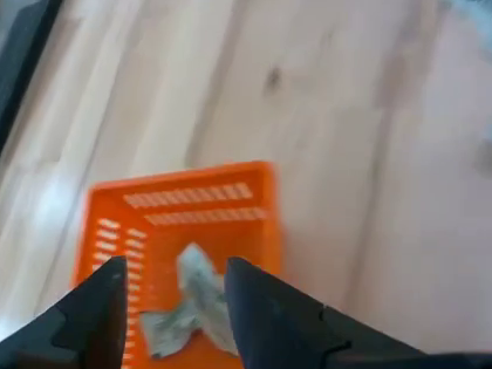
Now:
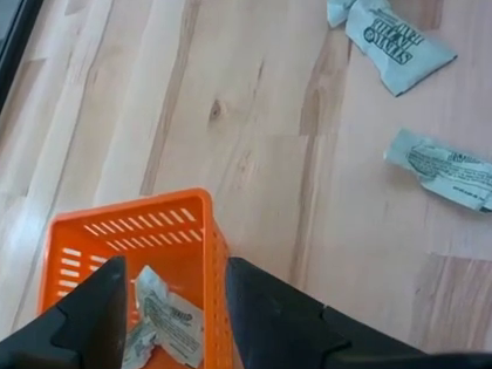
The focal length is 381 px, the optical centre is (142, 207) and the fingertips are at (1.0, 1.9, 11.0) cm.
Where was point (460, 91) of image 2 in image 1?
out of view
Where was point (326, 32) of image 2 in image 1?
out of view
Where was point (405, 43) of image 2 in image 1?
out of view
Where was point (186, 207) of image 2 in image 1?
[244, 182]
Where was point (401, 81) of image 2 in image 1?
out of view
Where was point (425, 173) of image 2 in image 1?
out of view
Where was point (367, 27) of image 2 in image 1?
out of view
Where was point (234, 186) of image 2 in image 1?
[292, 162]
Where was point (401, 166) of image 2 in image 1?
out of view
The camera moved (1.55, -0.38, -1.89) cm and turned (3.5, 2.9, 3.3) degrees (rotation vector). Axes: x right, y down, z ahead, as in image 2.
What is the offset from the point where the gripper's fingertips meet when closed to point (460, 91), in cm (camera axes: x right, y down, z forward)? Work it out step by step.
Same point in image 1: out of view, so can't triangulate
Estimated depth ≈ 19.3 cm
Right of the camera ≈ 16.4 cm
Down from the camera ≈ -5.9 cm
From the fingertips = (right, down, depth) - fingertips = (16.4, -5.9, 19.3) - (1.0, 1.9, 11.0) = (15.4, -7.8, 8.3) cm
Is that point where the fingertips would close? no
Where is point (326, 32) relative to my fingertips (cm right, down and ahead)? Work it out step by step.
Same point in image 1: out of view, so can't triangulate
Estimated depth ≈ 24.6 cm
Right of the camera ≈ 12.0 cm
Down from the camera ≈ -11.5 cm
From the fingertips = (right, down, depth) - fingertips = (12.0, -11.5, 24.6) - (1.0, 1.9, 11.0) = (11.0, -13.4, 13.6) cm
Is that point where the fingertips would close? no
